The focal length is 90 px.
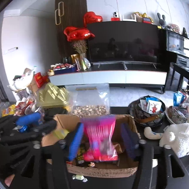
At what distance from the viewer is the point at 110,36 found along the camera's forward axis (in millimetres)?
1190

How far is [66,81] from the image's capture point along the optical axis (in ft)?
4.725

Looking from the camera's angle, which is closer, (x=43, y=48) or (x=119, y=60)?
(x=119, y=60)

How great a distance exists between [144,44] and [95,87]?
1.343 m

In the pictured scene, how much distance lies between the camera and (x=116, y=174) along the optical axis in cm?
13.4

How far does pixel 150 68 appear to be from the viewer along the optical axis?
114.4 centimetres

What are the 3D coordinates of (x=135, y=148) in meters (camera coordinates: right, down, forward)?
(0.039, 0.051, 0.068)

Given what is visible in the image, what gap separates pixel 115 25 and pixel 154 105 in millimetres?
1340

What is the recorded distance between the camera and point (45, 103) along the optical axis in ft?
1.384

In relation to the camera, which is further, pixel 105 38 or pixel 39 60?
pixel 39 60

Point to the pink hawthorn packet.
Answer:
[101,139]

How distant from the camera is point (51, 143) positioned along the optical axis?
0.695ft

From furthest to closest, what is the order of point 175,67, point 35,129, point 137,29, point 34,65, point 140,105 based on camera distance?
point 34,65 → point 175,67 → point 137,29 → point 140,105 → point 35,129

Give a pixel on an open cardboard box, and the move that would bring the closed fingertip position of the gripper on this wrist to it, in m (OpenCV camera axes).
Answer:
(101, 171), offset (-0.004, 0.097, -0.007)

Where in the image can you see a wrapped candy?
(79, 177)

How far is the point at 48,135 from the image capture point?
21.0 centimetres

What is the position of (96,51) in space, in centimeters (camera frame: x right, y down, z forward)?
(1.6, -71.0, 137.4)

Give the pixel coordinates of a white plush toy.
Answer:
(177, 136)

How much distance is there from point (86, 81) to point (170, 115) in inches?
47.51

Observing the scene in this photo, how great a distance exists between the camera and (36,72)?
7.239ft

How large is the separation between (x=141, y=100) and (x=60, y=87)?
4.666 ft
